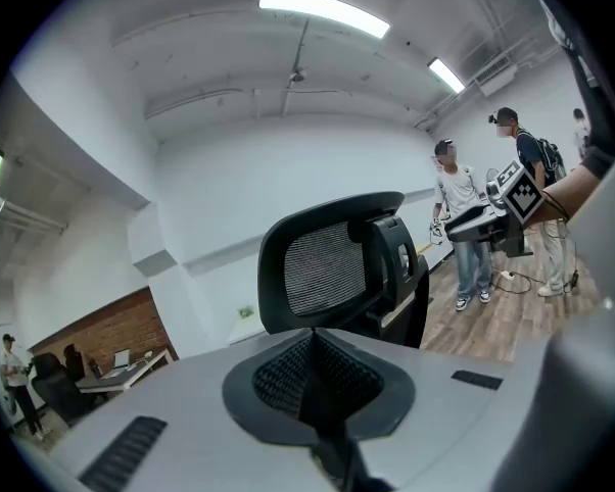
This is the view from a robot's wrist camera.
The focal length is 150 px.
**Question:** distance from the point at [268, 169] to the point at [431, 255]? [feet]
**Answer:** 9.6

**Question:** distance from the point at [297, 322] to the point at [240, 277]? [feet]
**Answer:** 5.1

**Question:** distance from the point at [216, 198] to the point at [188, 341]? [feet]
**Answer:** 5.0

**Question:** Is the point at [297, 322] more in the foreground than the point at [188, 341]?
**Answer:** yep

